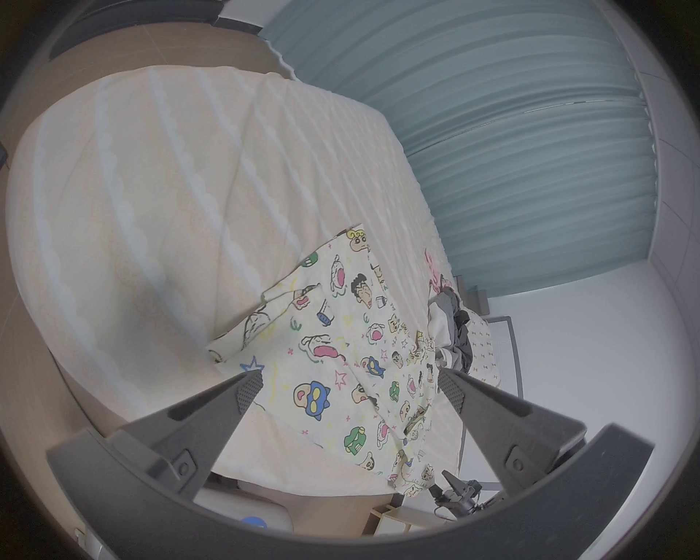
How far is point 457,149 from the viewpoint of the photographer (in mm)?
1063

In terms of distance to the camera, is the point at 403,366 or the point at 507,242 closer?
the point at 403,366

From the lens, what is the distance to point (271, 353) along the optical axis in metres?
0.163

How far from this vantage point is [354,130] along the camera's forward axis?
502 mm

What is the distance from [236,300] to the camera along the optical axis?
0.165 m

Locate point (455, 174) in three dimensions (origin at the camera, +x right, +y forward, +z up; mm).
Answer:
(791, 1189, 783)

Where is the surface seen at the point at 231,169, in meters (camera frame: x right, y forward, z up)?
(-0.137, 0.179, 0.128)

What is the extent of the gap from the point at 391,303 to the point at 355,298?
0.398ft

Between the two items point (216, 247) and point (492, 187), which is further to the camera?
point (492, 187)

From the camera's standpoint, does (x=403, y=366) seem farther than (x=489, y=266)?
No

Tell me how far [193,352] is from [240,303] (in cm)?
6.3

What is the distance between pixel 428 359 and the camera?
0.539 m

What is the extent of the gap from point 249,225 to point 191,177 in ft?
0.270

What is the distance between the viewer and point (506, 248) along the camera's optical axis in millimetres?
1390

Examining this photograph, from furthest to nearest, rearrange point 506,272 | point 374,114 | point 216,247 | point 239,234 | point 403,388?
point 506,272 > point 374,114 > point 403,388 > point 239,234 > point 216,247

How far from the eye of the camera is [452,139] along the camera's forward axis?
1.027 metres

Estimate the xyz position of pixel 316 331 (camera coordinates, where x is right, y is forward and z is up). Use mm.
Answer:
(-39, 220, -62)

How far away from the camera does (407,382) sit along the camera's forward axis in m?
0.411

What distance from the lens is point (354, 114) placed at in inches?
21.61

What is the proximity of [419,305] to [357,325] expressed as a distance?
356 millimetres

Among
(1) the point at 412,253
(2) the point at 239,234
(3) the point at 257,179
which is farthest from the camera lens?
(1) the point at 412,253

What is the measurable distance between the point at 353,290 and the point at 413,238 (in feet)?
1.548

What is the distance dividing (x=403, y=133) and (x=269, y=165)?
136.7 cm
